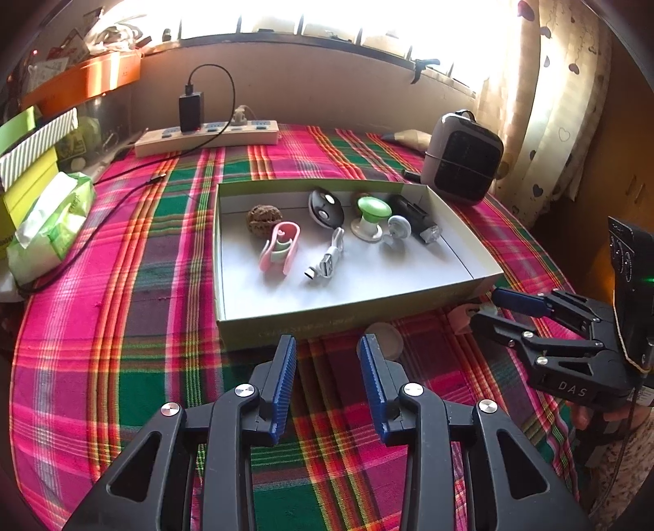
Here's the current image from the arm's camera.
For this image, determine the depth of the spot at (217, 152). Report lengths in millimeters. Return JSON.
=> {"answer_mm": 328}
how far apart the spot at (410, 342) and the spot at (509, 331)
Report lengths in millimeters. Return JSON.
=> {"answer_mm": 74}
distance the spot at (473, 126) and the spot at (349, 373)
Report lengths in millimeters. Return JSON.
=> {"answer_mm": 347}
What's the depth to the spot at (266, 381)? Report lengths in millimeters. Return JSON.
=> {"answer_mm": 83}
